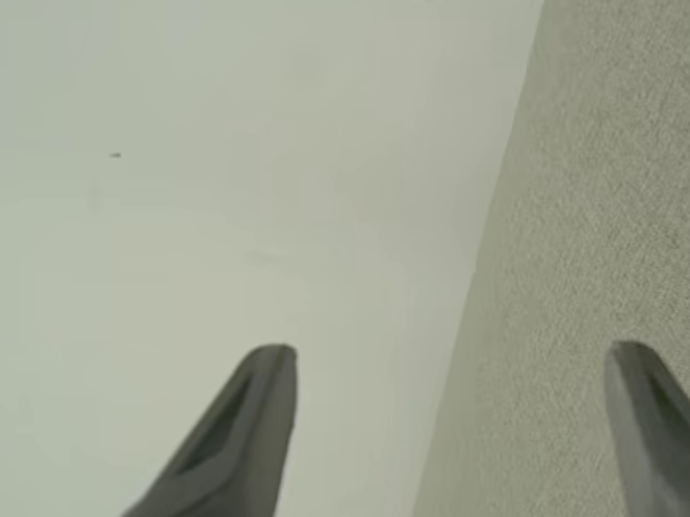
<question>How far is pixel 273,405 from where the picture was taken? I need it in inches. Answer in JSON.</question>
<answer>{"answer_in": 3.8}</answer>
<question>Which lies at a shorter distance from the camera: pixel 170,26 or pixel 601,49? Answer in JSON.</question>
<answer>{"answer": "pixel 601,49"}</answer>
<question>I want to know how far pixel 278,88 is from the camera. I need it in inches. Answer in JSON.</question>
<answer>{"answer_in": 22.7}</answer>
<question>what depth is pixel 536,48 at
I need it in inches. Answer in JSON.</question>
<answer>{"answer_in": 14.2}</answer>
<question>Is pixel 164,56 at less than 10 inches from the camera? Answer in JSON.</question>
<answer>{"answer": false}</answer>
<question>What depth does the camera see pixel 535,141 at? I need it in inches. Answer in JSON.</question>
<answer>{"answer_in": 12.9}</answer>
